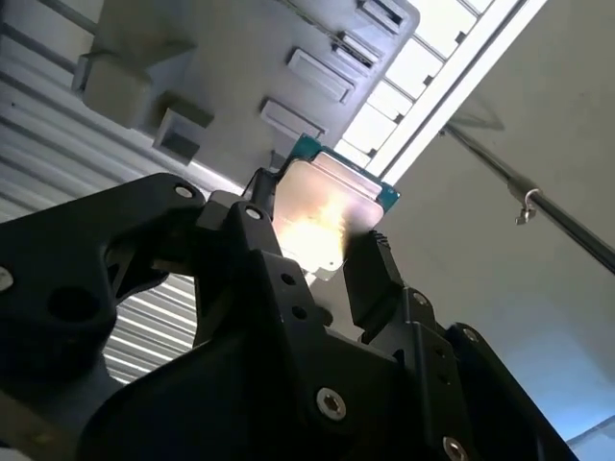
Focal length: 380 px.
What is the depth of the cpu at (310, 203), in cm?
14.8
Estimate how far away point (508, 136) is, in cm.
119.2
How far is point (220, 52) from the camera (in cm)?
31.2
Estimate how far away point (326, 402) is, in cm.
6.2
